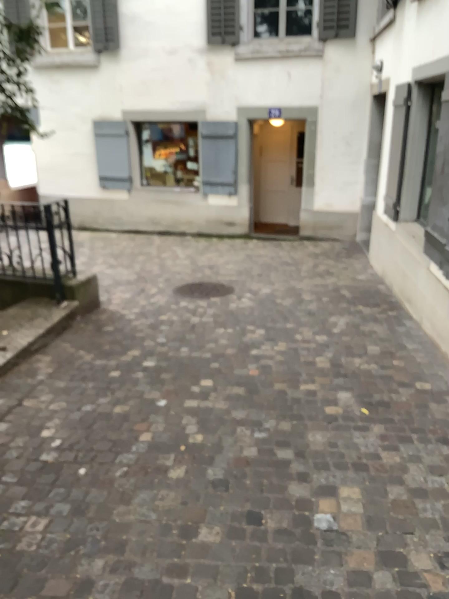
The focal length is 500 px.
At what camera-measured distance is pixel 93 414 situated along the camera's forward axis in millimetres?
3146

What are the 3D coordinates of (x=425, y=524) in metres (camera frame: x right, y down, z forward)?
(0.84, 0.96, 2.10)

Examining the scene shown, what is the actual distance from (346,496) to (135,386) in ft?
5.65

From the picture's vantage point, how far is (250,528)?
6.95 ft

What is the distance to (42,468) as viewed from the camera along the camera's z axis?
261 cm

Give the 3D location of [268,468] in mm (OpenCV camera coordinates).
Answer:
(227, 874, 2523)

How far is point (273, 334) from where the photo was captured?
14.6ft

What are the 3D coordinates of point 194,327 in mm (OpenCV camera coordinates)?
(-274, 323, 4707)

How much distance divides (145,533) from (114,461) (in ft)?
1.95

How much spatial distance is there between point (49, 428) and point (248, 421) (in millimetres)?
1181

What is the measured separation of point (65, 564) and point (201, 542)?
0.54 meters

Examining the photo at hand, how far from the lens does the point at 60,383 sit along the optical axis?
358 centimetres

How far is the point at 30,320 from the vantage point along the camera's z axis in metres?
4.71

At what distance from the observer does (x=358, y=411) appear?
303 cm

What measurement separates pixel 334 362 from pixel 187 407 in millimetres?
1234

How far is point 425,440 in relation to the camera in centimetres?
270

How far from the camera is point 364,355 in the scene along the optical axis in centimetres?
390

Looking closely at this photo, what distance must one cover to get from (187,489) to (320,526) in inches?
25.4
